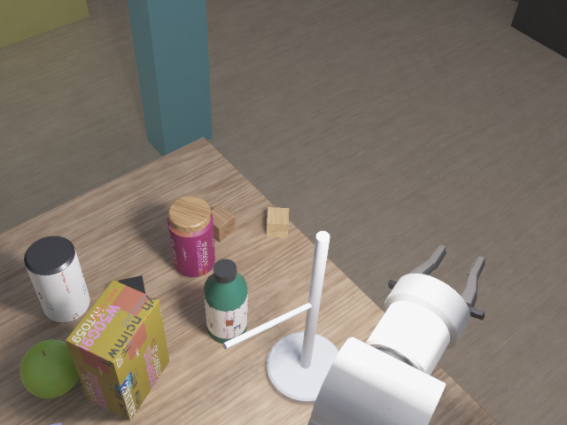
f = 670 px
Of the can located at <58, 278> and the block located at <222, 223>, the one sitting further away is the block.
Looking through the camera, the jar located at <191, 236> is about 0.934 meters away.
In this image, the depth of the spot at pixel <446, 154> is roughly 2.506 meters.
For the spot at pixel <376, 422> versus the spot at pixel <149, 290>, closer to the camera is the spot at pixel <376, 422>.
